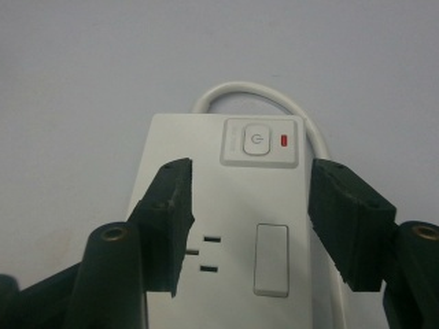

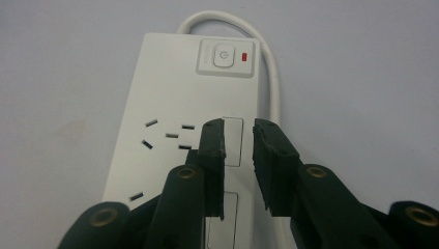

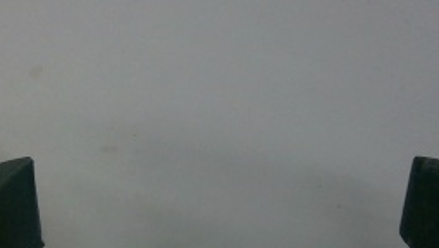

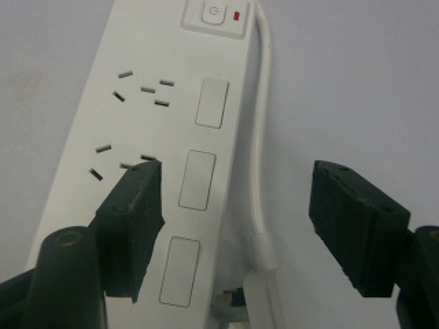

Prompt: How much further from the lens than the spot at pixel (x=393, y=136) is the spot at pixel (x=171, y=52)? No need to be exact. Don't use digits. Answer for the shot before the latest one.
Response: one inch

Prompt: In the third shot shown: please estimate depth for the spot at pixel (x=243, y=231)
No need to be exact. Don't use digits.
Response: five inches

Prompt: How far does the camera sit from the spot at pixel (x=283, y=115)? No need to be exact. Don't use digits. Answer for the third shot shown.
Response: six inches

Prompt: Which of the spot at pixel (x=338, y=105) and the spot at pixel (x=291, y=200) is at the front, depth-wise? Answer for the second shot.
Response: the spot at pixel (x=291, y=200)

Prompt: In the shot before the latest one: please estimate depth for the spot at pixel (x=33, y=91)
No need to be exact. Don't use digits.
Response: six inches

